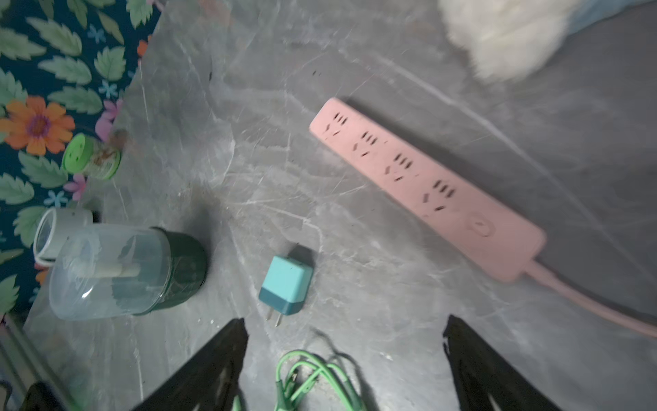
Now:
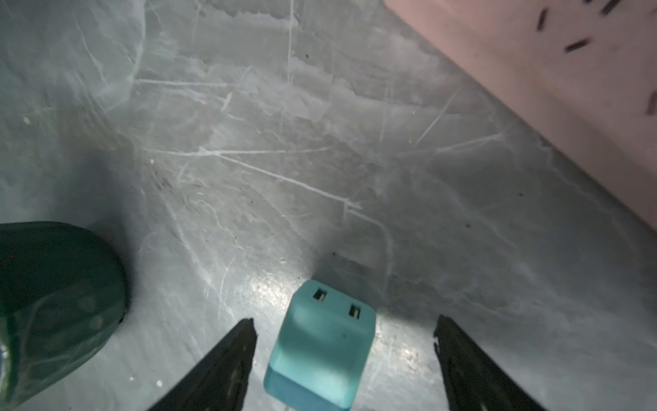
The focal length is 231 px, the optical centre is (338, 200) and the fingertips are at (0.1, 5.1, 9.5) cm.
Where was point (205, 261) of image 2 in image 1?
[243, 252]
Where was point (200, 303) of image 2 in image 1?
[237, 274]
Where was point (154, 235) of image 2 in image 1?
[222, 242]
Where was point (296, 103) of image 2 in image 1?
[287, 179]
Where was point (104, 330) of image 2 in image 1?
[195, 282]
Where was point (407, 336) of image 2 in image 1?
[328, 282]
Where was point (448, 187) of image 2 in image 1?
[344, 209]
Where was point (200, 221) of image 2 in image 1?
[243, 233]
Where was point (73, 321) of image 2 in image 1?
[188, 271]
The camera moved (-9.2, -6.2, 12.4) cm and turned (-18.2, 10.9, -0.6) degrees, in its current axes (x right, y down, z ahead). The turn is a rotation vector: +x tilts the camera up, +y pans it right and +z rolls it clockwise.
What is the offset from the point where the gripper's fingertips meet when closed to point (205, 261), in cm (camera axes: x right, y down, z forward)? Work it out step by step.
Same point in image 1: (243, 252)
Lens distortion: small
Without the rotation = (243, 252) rotated by (18.2, -10.9, 0.6) degrees = (189, 178)
Parallax in y = 178 - 261 = -83 px
Pixels from centre = 178 - 200 = -22 px
Depth = (focal length × move down - pixels from centre × move ahead) / parallax = (231 × (-6.2) - (-22) × 12.4) / (-83) = (-1432.2 - (-272.8)) / (-83) = -1159.4 / (-83) = 14.0 cm
Right of the camera ≈ -8.1 cm
Down from the camera ≈ 3.5 cm
Offset = (right, down, depth) - fingertips = (-8.1, 3.5, 14.0) - (0.1, 5.1, 9.5) = (-8.2, -1.6, 4.5) cm
Between the fingers? no
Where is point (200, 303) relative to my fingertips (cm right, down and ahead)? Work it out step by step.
Same point in image 1: (237, 274)
Lens distortion: small
Without the rotation = (237, 274) rotated by (18.2, -10.9, 0.6) degrees = (186, 200)
Parallax in y = 200 - 303 = -103 px
Pixels from centre = 200 - 200 = 0 px
Depth = (focal length × move down - pixels from centre × move ahead) / parallax = (231 × (-6.2) - 0 × 12.4) / (-103) = (-1432.2 - 0) / (-103) = -1432.2 / (-103) = 13.9 cm
Right of the camera ≈ -8.4 cm
Down from the camera ≈ 5.8 cm
Offset = (right, down, depth) - fingertips = (-8.4, 5.8, 13.9) - (0.1, 5.1, 9.5) = (-8.5, 0.7, 4.4) cm
Between the fingers? no
